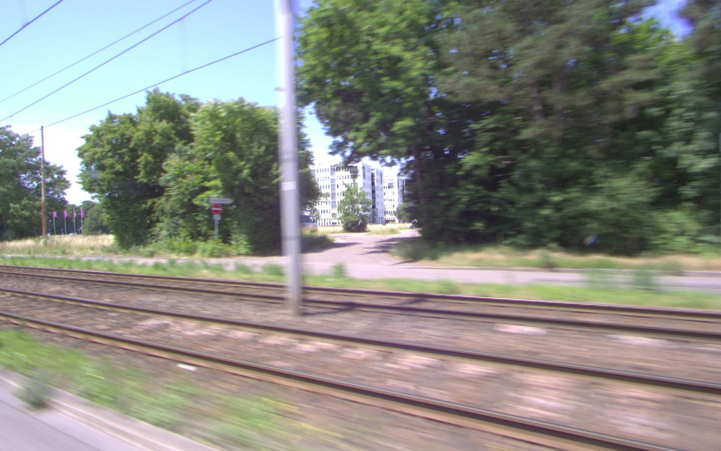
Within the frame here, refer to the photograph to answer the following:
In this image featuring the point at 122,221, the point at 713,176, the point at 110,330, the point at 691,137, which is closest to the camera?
the point at 110,330

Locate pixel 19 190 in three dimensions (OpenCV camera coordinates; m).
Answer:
(-36.46, -3.53, 45.39)

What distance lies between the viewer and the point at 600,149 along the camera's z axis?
49.6ft

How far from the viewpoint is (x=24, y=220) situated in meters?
42.5

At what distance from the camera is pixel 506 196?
17020 mm

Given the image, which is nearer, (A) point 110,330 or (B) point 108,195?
(A) point 110,330

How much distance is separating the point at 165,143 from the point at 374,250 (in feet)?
53.2

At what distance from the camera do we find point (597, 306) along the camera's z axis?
25.0 feet

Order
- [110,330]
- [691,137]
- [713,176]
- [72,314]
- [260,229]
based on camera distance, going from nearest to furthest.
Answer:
[110,330]
[72,314]
[691,137]
[713,176]
[260,229]

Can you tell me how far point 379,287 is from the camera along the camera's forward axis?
34.5 ft

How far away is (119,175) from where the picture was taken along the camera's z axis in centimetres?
2907

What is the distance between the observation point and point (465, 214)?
20071 mm

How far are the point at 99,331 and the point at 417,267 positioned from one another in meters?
12.1

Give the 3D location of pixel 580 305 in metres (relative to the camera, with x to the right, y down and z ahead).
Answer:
(4.07, 1.41, 7.83)

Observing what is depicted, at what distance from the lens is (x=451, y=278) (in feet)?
41.0

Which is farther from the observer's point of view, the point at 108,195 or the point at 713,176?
the point at 108,195

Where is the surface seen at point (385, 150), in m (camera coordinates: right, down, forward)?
(1.11, -3.17, 18.73)

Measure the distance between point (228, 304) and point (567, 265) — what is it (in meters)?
11.2

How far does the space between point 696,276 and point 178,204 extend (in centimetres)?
2617

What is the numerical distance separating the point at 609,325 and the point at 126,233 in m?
32.7

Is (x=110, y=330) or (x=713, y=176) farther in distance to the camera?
(x=713, y=176)

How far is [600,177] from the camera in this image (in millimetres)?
14938

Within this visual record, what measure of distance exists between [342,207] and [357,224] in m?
3.07
